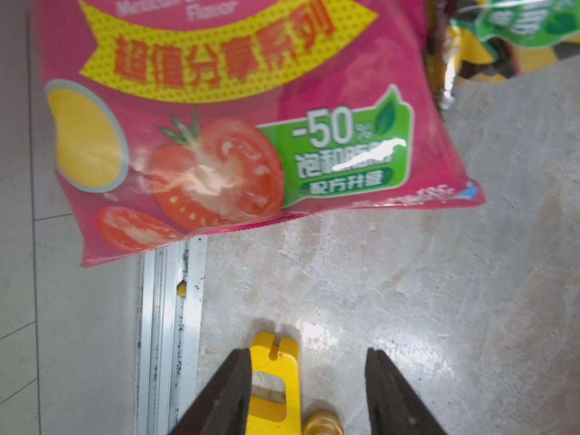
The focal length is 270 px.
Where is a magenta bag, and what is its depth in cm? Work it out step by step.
Location: (240, 99)
Endpoints: (51, 108), (423, 50)
Size in the image = sqrt((423 - 51)^2 + (108 - 50)^2) = 376 px
Physical size: about 14.0 cm
Distance = focal length * physical size / size in the image = 270 * 14.0 / 376 = 10.1 cm
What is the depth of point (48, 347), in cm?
16.9
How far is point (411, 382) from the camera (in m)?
0.200
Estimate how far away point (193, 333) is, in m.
0.216
